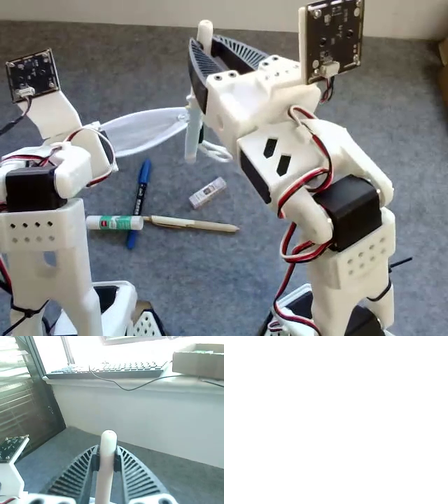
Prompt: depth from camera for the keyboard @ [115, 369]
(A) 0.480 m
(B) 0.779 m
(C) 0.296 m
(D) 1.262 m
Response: A

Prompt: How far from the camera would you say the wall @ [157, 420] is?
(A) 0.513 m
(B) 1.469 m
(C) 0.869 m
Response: A

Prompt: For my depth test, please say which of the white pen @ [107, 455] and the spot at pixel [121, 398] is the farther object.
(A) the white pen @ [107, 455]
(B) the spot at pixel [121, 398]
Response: B

